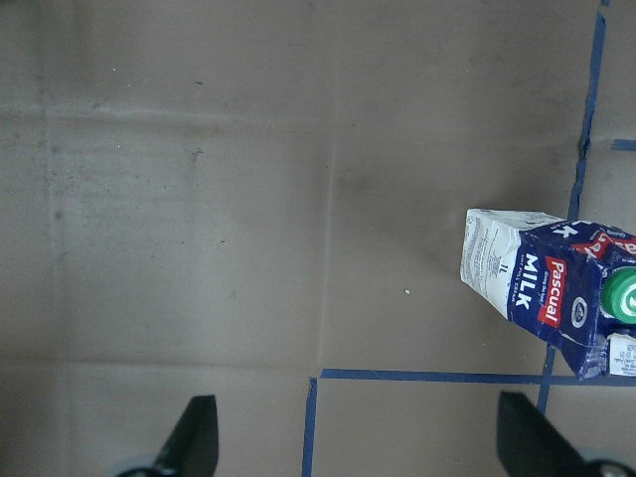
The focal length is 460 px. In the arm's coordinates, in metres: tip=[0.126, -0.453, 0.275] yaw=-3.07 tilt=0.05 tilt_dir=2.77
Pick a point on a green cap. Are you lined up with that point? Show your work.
Green cap: pixel (619, 288)
Where the gripper would land: (322, 264)
Error right in the picture ≈ 0.157 m
Error up in the picture ≈ 0.016 m, after correcting for the viewing angle (in raw pixels, the point is below the landing spot)
Picture right, in the arm's axes = (cos(yaw), sin(yaw)) = (cos(-3.07), sin(-3.07)) = (-0.997, -0.072)
Picture up, in the arm's axes = (-sin(yaw), cos(yaw)) = (0.072, -0.997)
Move = error right × picture right + error up × picture up = 0.157 × (-0.997, -0.072) + 0.016 × (0.072, -0.997) = (-0.155, -0.027) m
New position = tip + move = (0.126, -0.453) + (-0.155, -0.027) = (-0.029, -0.480) m
Length of the move = √((-0.155)² + (-0.027)²) = 0.157 m
Lined up (within 0.02 m)? 0.157 ≥ 0.02, so no
